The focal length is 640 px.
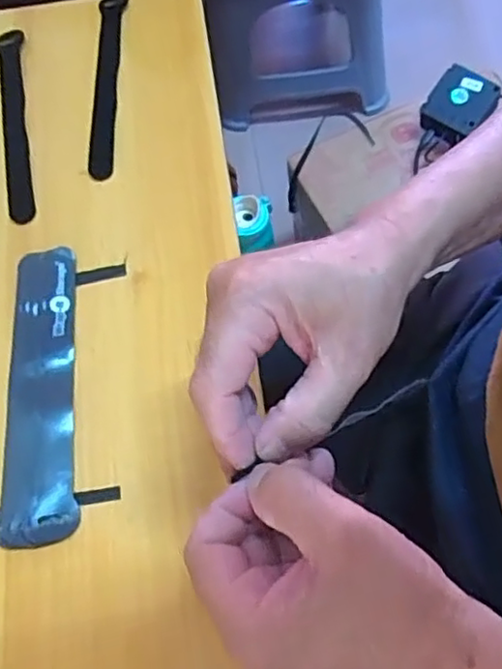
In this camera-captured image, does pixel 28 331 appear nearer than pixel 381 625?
No

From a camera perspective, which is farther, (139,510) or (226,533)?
(139,510)

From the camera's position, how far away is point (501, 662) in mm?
245

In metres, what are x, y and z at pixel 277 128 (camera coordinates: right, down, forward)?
(0.048, -0.359, 1.110)

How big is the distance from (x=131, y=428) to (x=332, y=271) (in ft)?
0.661

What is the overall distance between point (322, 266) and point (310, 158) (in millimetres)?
569

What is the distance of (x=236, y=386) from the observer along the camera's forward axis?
0.272m

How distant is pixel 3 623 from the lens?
0.390 metres

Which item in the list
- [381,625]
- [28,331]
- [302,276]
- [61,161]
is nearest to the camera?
[381,625]

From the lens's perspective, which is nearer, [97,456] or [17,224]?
[97,456]

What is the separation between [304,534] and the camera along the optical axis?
0.251 metres

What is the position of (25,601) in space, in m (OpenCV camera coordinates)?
(-0.129, 0.155, 0.394)

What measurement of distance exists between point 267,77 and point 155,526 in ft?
2.709

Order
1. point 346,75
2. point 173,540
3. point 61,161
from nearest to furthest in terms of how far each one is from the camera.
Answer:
1. point 173,540
2. point 61,161
3. point 346,75

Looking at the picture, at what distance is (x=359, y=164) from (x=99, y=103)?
386 millimetres

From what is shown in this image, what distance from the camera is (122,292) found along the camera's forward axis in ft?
1.535

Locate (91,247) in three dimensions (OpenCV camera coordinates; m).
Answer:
(-0.115, -0.064, 0.483)

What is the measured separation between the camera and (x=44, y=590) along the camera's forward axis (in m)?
0.395

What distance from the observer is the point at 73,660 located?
1.242 ft

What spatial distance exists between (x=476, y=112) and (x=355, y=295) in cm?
57.4

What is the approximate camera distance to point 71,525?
40.9 centimetres

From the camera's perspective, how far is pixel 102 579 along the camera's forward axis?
39.5cm

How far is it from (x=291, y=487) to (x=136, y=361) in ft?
0.693
